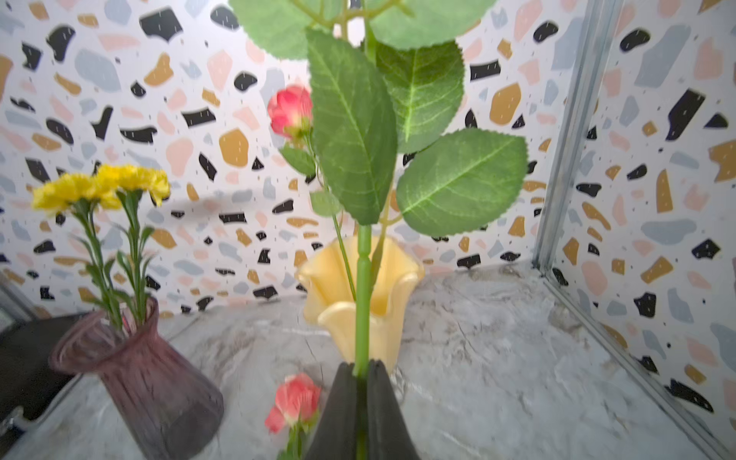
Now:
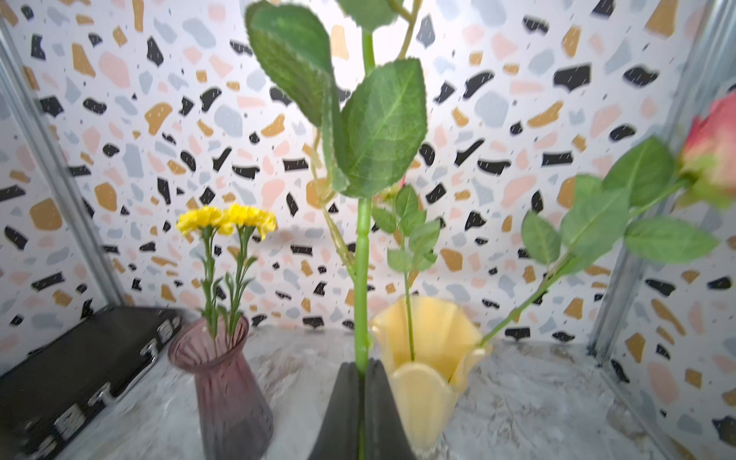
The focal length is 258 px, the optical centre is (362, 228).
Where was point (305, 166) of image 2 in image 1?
[211, 117]
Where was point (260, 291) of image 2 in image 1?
[197, 272]
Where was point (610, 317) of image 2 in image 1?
[548, 229]
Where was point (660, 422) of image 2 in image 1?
[593, 312]
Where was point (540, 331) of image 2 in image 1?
[489, 255]
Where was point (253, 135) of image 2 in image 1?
[135, 86]
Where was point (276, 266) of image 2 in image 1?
[208, 241]
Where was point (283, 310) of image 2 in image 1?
[230, 287]
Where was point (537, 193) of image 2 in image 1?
[470, 113]
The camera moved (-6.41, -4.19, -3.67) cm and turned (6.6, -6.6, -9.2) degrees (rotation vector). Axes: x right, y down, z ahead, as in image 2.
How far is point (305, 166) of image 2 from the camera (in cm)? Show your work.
Same point in image 1: (211, 117)
Lens distortion: small, but non-square pixels can throw off triangulation
Depth by eye ≈ 53.7 cm
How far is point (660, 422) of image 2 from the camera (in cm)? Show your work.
Same point in image 1: (593, 312)
Lens distortion: small, but non-square pixels can throw off triangulation
Depth by eye ≈ 46.8 cm
